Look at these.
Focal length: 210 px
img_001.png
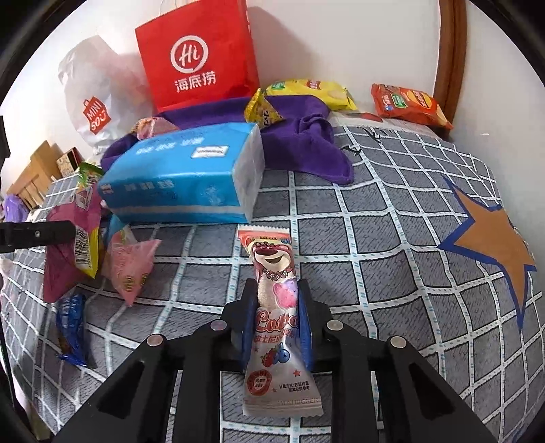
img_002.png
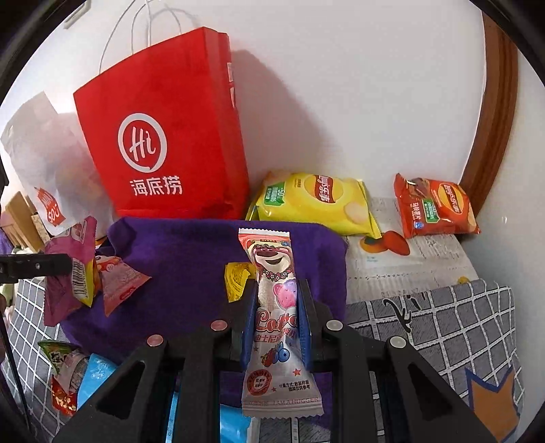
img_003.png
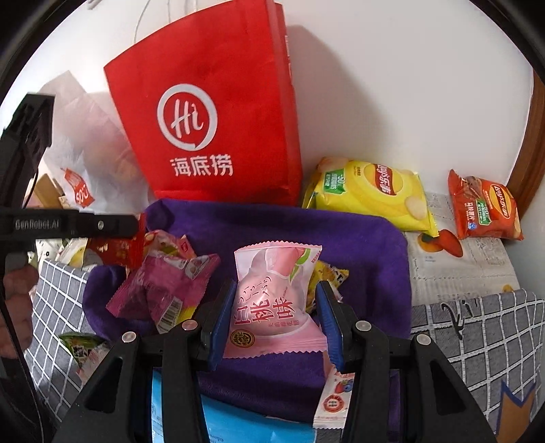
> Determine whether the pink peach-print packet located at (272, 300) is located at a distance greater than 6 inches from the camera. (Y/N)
N
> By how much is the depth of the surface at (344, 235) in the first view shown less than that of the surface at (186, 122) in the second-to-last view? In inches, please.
1.3 inches
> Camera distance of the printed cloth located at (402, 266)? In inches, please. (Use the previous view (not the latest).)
about 9.6 inches
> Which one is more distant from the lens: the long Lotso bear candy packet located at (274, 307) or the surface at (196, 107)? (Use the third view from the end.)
the surface at (196, 107)
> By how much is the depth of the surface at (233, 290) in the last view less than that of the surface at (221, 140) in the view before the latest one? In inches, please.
3.9 inches
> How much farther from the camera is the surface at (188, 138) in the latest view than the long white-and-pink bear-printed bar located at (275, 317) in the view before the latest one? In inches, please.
4.5 inches
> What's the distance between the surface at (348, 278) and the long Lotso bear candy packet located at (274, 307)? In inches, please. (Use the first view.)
about 2.3 inches
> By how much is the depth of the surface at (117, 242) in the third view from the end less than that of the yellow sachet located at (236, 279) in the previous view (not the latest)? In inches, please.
2.6 inches
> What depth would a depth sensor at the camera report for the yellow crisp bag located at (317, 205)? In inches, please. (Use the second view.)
about 11.1 inches
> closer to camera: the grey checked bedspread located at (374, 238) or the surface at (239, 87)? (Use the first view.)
the grey checked bedspread located at (374, 238)
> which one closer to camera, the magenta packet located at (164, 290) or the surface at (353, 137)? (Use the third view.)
the magenta packet located at (164, 290)
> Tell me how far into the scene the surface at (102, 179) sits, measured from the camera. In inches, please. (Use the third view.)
about 9.5 inches
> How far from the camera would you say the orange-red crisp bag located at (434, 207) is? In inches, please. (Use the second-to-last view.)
about 10.8 inches
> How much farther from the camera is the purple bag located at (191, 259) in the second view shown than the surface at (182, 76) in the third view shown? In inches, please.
4.2 inches
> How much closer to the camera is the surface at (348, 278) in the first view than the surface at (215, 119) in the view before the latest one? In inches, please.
2.1 inches
